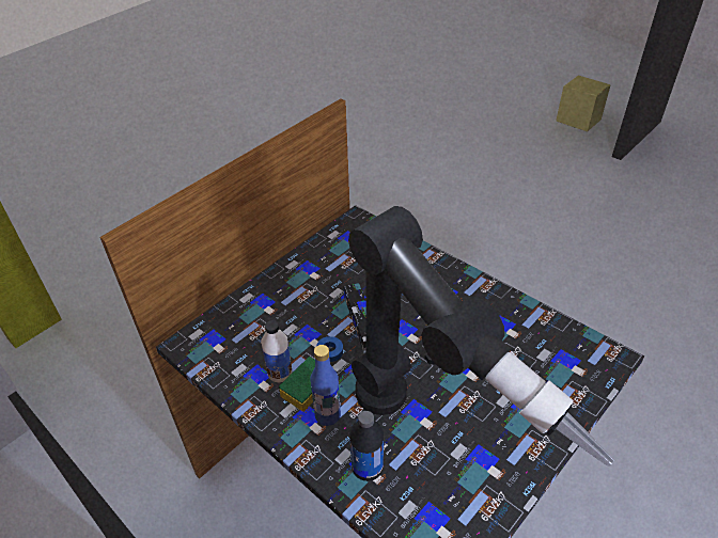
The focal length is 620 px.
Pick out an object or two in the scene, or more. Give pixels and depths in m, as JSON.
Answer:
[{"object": "sponge", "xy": [299, 385], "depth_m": 1.437}, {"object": "bottle", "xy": [367, 447], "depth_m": 1.218}]

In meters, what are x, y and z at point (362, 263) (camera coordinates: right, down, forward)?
(0.006, -0.011, 1.130)

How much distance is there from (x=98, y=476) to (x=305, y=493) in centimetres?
72.4

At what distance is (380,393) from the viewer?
4.610 feet

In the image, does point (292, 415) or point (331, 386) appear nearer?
point (331, 386)

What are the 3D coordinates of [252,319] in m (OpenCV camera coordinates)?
(-0.284, 0.136, 1.644)

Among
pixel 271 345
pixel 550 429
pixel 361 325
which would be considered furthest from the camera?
pixel 361 325

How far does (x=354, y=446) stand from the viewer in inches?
48.62

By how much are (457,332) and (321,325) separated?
0.697m

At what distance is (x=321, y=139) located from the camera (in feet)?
5.809

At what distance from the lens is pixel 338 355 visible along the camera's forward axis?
60.36 inches

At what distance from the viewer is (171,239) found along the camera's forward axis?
1.504 metres

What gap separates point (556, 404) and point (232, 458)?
1.480 metres

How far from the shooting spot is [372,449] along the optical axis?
1.225 m

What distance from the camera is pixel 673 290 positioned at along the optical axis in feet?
8.849

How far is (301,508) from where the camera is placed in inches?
79.37

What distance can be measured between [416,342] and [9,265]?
168.8 centimetres

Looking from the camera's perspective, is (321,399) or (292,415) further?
(292,415)
